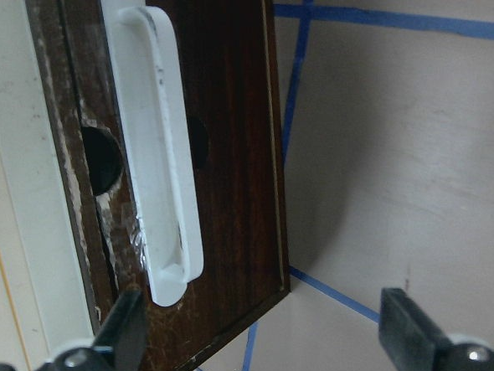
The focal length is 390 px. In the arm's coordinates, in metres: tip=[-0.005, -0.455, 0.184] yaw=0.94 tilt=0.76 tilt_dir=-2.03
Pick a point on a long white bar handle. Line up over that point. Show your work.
Long white bar handle: at (141, 39)
Spot straight below the gripper: (428, 190)
Gap right in the picture ≈ -0.110 m
Gap up in the picture ≈ 0.104 m
Picture right, in the arm's axes = (cos(yaw), sin(yaw)) = (cos(0.94), sin(0.94)) = (0.590, 0.808)
Picture up, in the arm's axes = (-sin(yaw), cos(yaw)) = (-0.808, 0.590)
Move = gap right · picture right + gap up · picture up = -0.110 · (0.590, 0.808) + 0.104 · (-0.808, 0.590) = (-0.149, -0.028) m
New position = tip + move = (-0.005, -0.455) + (-0.149, -0.028) = (-0.154, -0.483) m
Distance to move = √((-0.149)² + (-0.028)²) = 0.152 m
Already lined up (within 0.02 m)? 0.152 ≥ 0.02, so no
